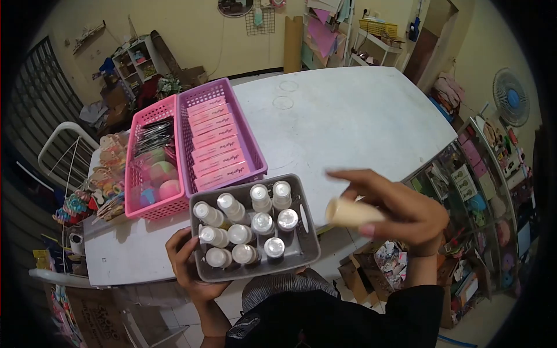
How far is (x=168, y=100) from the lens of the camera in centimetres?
31.9

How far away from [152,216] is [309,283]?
42.2cm

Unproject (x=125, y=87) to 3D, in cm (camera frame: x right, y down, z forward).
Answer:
(-170.2, -95.1, 133.9)

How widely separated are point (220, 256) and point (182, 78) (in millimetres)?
2035

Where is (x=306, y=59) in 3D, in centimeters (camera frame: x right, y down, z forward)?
(38.1, -132.9, 182.5)

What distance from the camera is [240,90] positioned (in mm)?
418

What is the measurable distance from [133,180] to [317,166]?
0.333 m

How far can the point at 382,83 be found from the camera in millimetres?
451

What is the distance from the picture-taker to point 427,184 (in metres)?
1.146

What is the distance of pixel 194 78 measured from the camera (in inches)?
65.15

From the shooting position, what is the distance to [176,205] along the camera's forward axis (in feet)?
0.789

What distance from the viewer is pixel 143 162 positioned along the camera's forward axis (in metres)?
0.255

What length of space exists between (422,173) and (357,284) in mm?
1059

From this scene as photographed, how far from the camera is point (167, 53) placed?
4.500 ft

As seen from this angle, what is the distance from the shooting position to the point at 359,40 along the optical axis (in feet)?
3.322

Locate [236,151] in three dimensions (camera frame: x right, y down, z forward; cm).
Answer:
(-5.4, -2.7, 25.0)

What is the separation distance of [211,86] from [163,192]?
240 millimetres
